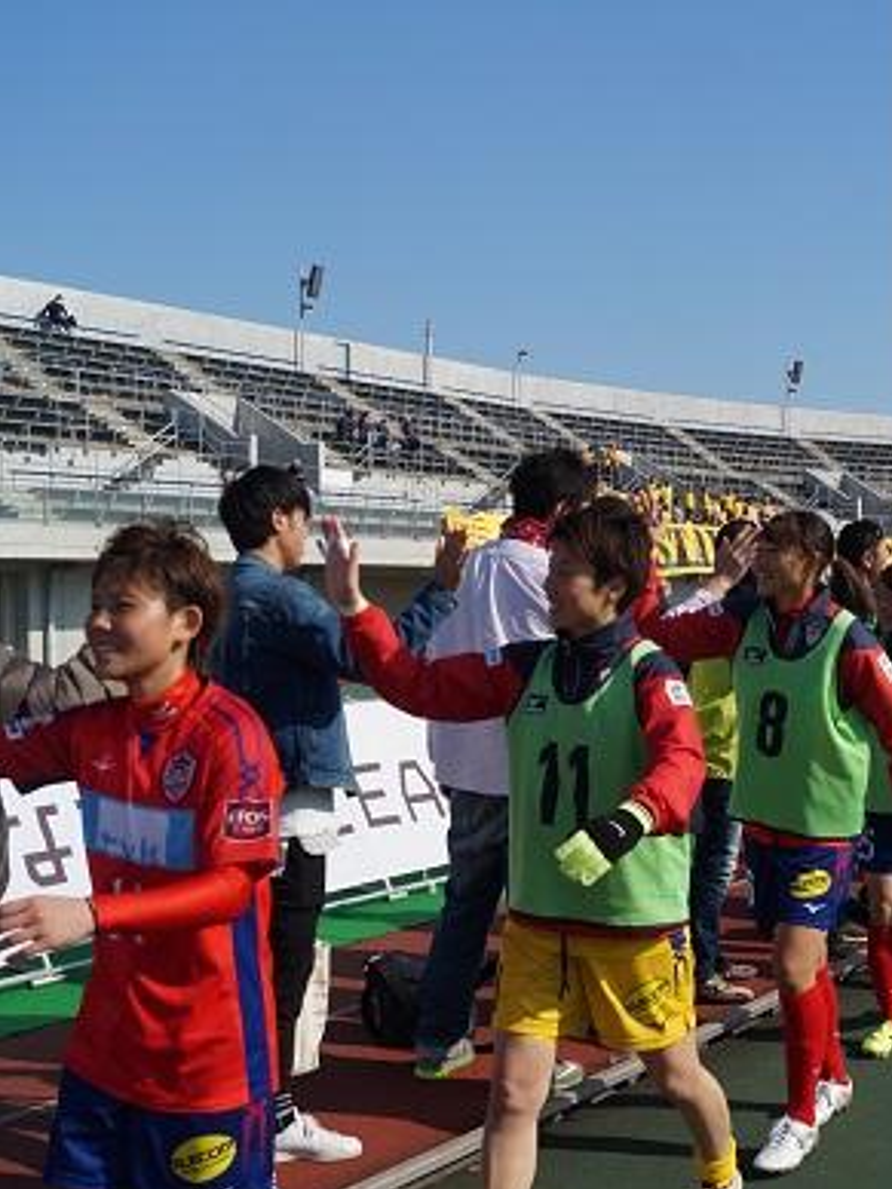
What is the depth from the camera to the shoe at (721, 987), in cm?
514.7
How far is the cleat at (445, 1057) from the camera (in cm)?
438.4
